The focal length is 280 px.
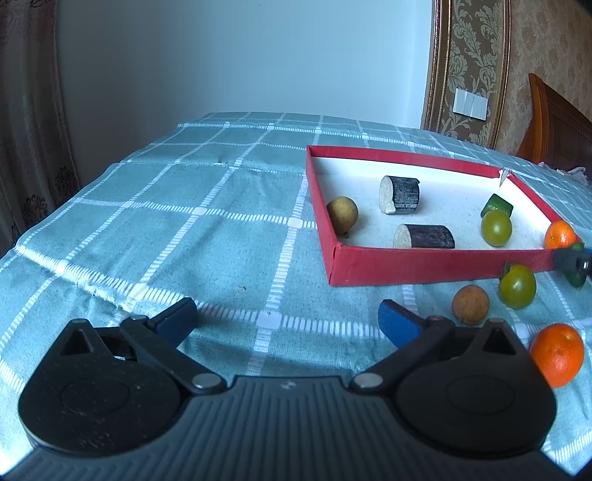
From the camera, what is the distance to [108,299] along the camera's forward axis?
0.149 meters

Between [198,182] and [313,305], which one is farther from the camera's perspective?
[198,182]

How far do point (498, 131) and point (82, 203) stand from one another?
1239 millimetres

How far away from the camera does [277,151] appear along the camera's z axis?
379mm

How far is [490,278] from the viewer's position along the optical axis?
0.175 m

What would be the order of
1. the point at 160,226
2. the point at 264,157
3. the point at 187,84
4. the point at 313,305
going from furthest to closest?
1. the point at 187,84
2. the point at 264,157
3. the point at 160,226
4. the point at 313,305

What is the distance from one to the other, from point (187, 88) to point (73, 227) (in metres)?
0.646

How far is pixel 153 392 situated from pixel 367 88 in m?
0.904

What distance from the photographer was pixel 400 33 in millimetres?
648

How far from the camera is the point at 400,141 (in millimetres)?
469

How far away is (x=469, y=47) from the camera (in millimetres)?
604

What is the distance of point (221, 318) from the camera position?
148 millimetres

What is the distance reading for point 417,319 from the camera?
0.332 feet

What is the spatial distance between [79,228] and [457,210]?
0.391 metres

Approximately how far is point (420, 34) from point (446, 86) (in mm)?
190

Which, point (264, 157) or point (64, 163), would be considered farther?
point (64, 163)

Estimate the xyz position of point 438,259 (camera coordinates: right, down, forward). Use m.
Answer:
(0.094, 0.016, 0.155)

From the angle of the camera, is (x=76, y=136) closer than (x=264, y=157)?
No

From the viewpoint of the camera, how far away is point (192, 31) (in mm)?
596

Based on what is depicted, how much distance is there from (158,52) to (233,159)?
600 mm

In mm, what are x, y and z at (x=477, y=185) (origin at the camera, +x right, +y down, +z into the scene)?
(264, -69, 316)

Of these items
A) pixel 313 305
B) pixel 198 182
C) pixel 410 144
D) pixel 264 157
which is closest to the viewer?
pixel 313 305

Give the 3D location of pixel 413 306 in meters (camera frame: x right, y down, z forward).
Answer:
(0.079, 0.045, 0.159)
